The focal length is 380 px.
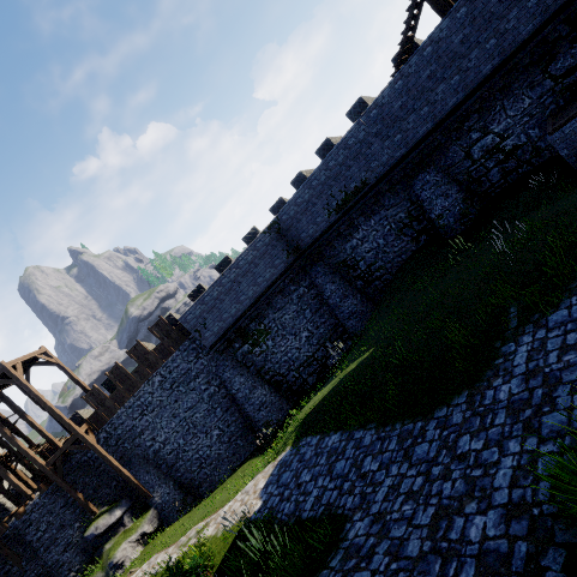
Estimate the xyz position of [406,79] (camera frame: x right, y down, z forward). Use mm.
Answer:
(4704, -8399, 15264)

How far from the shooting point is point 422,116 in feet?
51.7

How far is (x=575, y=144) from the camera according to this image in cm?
1247

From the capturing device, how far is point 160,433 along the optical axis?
80.0 ft

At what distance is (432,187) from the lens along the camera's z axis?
16.9m

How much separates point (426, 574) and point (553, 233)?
8620mm

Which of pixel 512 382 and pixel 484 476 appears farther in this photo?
pixel 512 382

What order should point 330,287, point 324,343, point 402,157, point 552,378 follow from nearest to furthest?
point 552,378
point 402,157
point 330,287
point 324,343

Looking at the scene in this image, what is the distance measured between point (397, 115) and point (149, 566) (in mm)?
21131

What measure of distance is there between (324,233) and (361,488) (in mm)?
14952

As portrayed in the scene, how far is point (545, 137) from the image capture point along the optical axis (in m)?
14.7

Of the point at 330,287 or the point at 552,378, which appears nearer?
the point at 552,378

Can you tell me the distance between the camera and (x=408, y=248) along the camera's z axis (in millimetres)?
20175

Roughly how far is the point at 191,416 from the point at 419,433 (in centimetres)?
1880

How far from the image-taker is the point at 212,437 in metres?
24.5

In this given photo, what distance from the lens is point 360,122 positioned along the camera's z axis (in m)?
17.0

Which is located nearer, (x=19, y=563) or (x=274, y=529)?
(x=274, y=529)

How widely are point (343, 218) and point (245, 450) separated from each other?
51.5 feet

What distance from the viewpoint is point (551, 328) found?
25.8ft

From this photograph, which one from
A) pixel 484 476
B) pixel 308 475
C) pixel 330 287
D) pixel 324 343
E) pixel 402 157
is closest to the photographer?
pixel 484 476

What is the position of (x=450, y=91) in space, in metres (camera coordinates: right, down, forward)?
(6.27, -7.66, 14.81)

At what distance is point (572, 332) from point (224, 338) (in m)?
18.8

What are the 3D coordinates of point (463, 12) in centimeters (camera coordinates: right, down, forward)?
(610, -965, 1325)
